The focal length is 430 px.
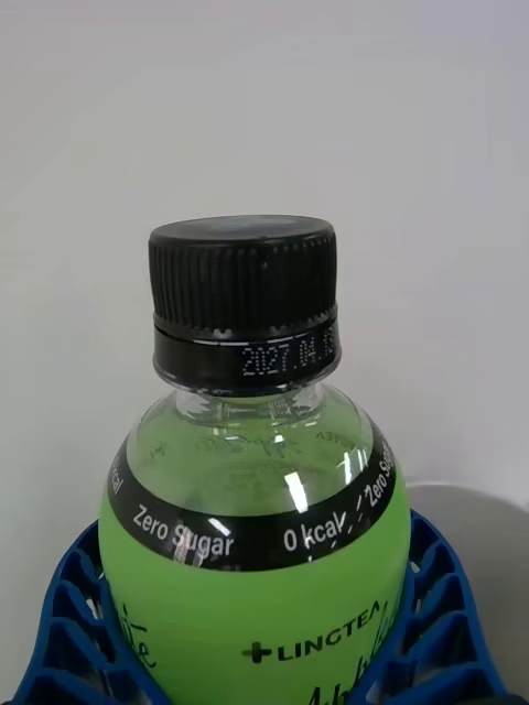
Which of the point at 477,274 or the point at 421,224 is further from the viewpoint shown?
the point at 477,274

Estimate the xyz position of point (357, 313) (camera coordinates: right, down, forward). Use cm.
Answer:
(7.1, -3.1, 32.7)

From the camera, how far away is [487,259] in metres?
0.355

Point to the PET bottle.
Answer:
(259, 529)

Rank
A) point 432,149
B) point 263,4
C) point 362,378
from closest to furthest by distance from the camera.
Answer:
1. point 263,4
2. point 432,149
3. point 362,378

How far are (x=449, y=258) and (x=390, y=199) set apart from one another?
77 millimetres

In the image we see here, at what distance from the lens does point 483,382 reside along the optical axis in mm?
411

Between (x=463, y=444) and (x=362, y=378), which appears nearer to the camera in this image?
(x=362, y=378)

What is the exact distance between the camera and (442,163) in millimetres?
307

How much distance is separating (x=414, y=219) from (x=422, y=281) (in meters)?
0.048

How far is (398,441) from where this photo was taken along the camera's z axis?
0.389 metres

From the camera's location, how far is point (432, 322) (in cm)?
35.2

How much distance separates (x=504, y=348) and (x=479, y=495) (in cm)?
13.8

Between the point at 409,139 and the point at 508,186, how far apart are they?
9.7cm

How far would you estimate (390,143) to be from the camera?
28.9 cm

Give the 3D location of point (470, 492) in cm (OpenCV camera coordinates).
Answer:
(19.3, 12.9, 40.1)

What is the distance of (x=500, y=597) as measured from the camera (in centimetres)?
38.6

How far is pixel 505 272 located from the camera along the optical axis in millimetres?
366
